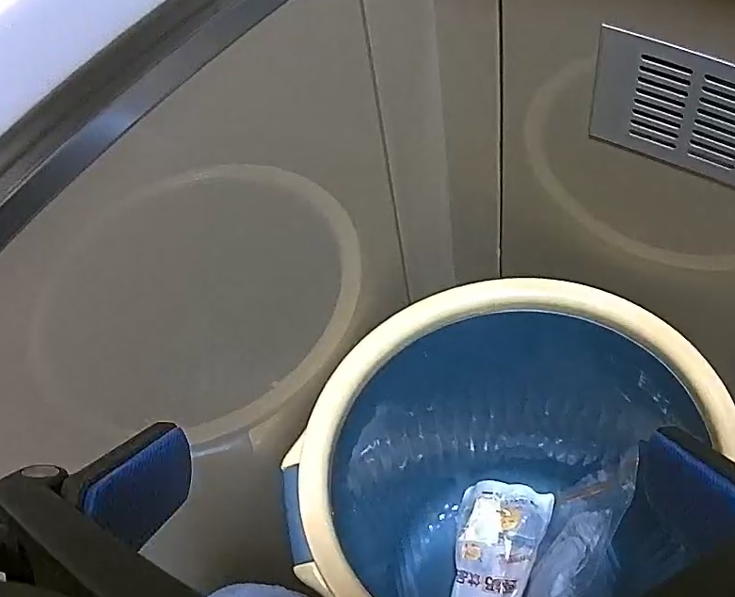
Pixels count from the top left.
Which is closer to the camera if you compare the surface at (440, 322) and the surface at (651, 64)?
the surface at (651, 64)

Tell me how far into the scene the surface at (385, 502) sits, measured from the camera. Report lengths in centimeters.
about 57.2 cm

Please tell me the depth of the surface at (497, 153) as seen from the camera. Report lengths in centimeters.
about 47.3 cm

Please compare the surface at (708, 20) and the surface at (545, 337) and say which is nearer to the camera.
the surface at (708, 20)

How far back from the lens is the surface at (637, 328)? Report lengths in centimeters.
about 45.7 cm

